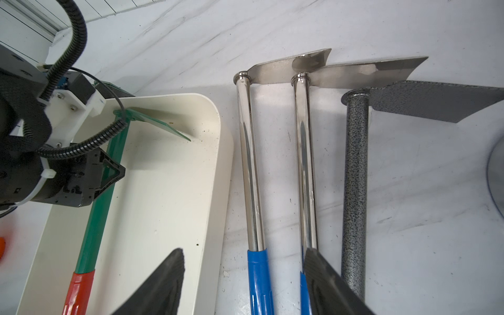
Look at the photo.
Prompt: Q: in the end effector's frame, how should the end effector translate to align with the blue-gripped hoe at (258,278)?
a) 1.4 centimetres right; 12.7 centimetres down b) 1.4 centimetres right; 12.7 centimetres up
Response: a) 1.4 centimetres right; 12.7 centimetres down

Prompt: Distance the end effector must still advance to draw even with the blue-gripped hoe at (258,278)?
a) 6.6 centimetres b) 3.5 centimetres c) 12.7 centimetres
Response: a) 6.6 centimetres

